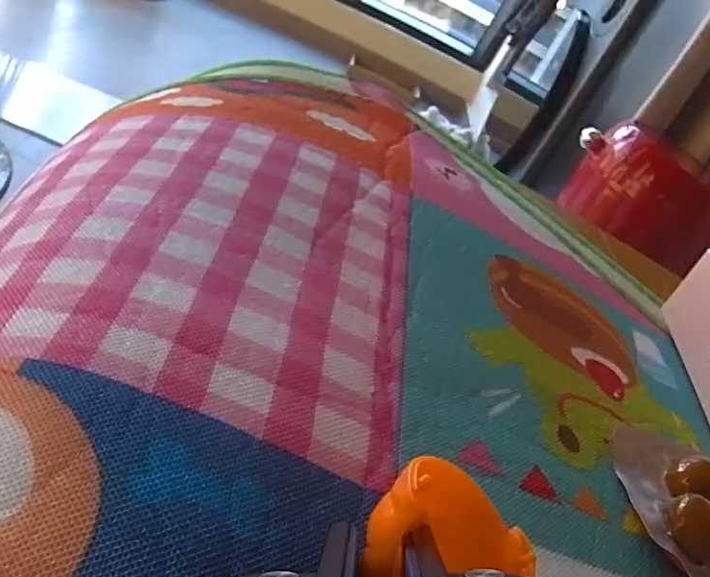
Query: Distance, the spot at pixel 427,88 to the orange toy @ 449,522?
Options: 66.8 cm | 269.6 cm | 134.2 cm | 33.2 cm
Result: 269.6 cm
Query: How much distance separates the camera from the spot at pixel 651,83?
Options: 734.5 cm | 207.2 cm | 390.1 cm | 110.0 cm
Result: 110.0 cm
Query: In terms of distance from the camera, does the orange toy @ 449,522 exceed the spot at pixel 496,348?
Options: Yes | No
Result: No
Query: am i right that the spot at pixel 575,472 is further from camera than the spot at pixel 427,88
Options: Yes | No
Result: No
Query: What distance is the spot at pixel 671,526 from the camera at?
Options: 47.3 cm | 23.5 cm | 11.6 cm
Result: 23.5 cm
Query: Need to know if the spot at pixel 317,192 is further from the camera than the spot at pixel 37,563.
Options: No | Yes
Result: Yes
